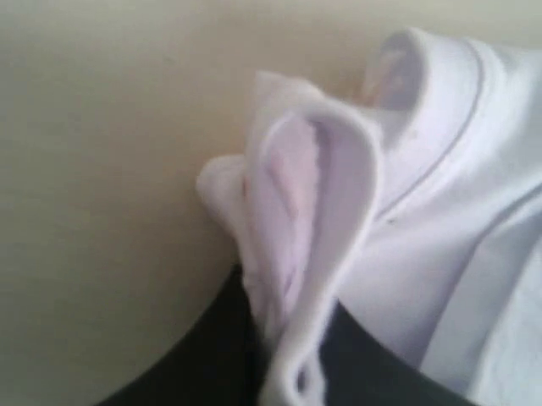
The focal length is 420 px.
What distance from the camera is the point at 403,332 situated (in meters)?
0.132

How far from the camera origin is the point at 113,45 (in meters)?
0.118

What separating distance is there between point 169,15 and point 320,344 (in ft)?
0.323

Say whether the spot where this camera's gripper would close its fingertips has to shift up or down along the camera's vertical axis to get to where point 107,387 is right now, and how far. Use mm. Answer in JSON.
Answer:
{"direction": "down", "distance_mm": 29}

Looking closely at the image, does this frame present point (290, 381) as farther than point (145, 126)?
No

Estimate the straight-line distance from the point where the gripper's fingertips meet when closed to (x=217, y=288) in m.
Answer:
0.022

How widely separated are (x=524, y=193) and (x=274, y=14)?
4.00 inches

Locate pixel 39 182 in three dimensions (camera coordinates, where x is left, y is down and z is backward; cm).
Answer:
(6.3, -0.1, -11.6)

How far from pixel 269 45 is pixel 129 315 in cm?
9.3

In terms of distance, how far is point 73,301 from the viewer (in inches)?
4.76

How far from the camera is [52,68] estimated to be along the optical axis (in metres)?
0.115

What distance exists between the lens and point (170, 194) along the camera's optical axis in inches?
4.96

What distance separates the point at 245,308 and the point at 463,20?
127 mm

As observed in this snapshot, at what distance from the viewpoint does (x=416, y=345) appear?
0.436ft

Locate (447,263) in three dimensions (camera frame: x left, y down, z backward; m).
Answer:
(-0.058, 0.026, -0.136)

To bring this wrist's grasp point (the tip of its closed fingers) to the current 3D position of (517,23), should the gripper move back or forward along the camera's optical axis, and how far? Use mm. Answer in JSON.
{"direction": "forward", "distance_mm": 36}

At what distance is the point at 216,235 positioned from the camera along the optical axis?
0.131 metres

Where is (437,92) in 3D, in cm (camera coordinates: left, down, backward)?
(-5.0, -2.7, -12.4)

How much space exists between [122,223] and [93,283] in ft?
0.063

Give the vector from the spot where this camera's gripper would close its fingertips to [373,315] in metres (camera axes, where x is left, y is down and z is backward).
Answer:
(-0.031, 0.009, -0.010)

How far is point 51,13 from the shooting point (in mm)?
114

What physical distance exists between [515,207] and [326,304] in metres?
0.089

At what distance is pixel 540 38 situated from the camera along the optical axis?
0.158 metres

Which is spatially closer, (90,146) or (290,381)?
(290,381)
